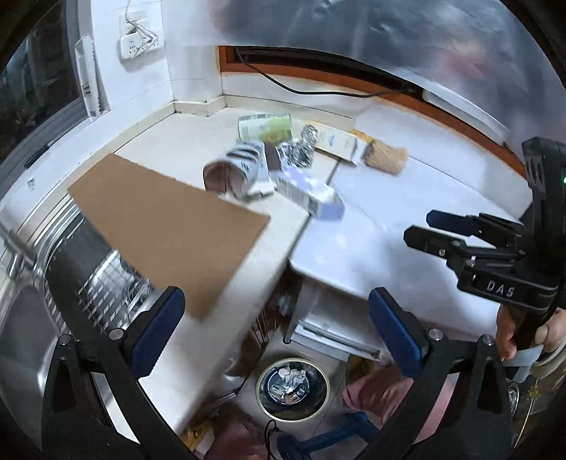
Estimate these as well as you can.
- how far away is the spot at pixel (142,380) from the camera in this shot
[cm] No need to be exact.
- 17 centimeters
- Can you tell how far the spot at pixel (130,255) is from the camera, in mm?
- 265 millimeters
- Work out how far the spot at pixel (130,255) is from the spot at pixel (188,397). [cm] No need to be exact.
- 21 centimeters
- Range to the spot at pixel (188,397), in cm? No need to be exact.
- 16 centimeters
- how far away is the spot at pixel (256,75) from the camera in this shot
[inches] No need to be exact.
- 20 inches
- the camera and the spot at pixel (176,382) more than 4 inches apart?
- yes
